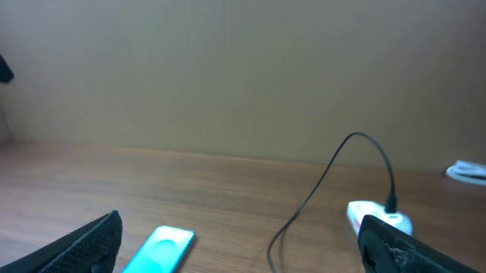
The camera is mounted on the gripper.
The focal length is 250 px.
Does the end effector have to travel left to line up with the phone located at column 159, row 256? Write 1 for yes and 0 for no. 1
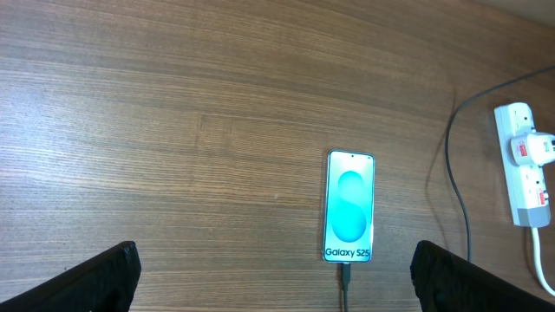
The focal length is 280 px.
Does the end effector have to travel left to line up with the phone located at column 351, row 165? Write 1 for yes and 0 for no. 0
